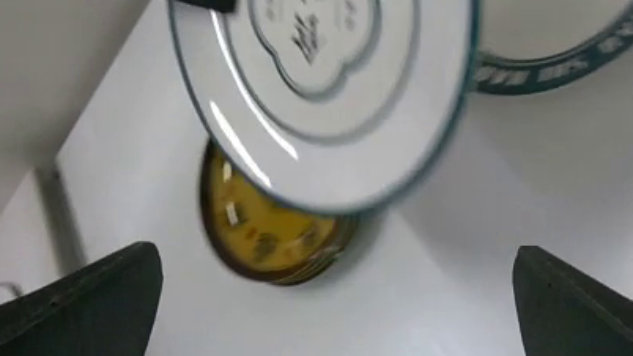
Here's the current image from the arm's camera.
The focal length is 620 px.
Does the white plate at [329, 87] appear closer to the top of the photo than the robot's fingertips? Yes.
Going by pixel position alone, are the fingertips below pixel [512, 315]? No.
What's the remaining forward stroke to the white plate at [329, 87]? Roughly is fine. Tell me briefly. About 11 cm.
